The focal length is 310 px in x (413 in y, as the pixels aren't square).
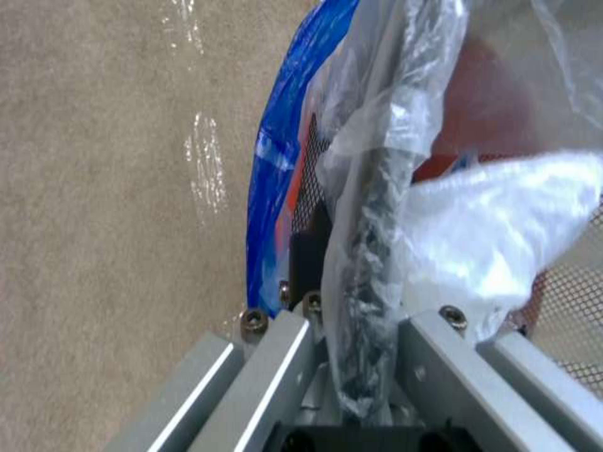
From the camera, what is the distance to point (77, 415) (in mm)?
324

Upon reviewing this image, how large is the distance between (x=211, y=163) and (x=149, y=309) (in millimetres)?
150

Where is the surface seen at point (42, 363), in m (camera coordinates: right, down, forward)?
(-0.269, 0.107, 0.316)

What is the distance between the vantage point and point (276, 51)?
43.0cm

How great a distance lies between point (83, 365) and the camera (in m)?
0.33

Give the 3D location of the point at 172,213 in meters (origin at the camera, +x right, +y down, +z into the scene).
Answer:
(-0.154, -0.011, 0.368)

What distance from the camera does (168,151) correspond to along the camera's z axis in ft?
1.21

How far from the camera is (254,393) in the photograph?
7.1cm

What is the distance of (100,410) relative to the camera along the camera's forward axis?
33.2 cm

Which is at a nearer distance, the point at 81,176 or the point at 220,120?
the point at 81,176

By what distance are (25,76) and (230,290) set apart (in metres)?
0.28

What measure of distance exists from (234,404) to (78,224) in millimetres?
352

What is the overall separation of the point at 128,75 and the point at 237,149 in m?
0.14

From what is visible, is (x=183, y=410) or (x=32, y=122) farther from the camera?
(x=32, y=122)

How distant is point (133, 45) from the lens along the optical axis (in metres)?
0.36

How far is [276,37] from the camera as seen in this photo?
0.43m

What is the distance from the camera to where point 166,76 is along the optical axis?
375 millimetres

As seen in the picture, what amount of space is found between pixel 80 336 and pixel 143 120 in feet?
0.64

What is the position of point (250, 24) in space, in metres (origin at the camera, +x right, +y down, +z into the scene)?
(-0.069, -0.207, 0.417)

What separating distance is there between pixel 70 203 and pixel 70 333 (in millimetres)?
105
